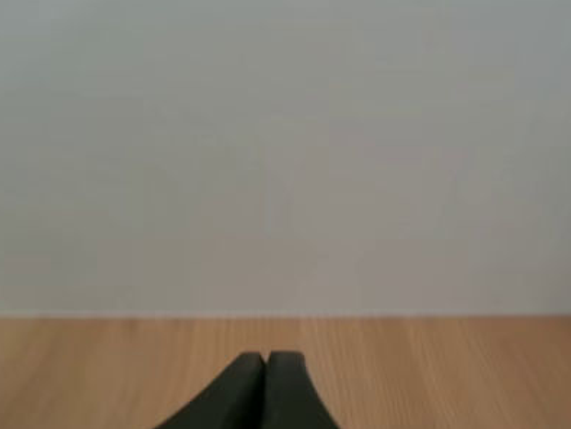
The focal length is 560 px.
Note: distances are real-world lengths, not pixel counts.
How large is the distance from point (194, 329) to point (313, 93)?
200 millimetres

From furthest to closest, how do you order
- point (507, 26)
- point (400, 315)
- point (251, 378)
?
1. point (400, 315)
2. point (507, 26)
3. point (251, 378)

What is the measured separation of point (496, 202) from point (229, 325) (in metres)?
0.227

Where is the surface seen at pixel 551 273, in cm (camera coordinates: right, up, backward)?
(21.6, -4.8, -43.9)

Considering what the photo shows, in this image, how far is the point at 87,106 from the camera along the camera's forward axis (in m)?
0.389

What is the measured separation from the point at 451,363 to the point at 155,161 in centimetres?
25.6

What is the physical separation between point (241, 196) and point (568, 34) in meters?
0.254

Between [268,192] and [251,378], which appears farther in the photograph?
[268,192]

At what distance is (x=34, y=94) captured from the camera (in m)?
0.386

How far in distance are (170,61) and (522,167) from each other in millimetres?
261

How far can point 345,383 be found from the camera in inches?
14.86

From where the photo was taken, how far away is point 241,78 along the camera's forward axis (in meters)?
0.381

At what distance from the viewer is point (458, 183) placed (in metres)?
0.410

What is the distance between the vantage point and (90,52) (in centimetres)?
37.5

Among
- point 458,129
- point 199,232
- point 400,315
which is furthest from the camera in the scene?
point 400,315

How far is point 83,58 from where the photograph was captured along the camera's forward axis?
376 mm

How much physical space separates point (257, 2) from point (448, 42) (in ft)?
0.422

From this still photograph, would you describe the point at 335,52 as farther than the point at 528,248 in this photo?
No

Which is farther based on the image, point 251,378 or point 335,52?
point 335,52

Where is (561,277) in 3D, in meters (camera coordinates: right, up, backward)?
(0.226, -0.052, -0.441)

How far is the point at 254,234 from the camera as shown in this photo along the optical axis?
1.398 ft

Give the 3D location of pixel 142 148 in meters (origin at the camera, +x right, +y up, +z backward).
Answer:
(-0.098, 0.046, -0.400)

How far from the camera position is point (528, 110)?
387mm
